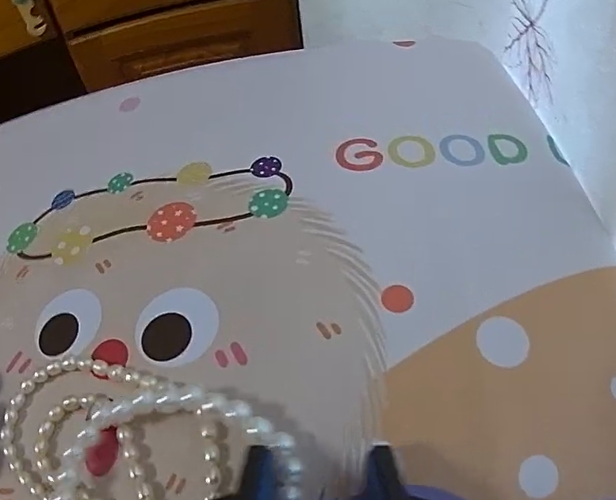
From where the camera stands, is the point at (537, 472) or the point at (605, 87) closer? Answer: the point at (537, 472)
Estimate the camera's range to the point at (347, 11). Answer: 31.0 cm
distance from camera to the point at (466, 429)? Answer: 12.7 cm
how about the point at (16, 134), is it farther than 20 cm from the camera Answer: yes
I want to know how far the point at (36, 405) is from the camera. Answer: 14.4 cm
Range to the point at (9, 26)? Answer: 57.7 cm
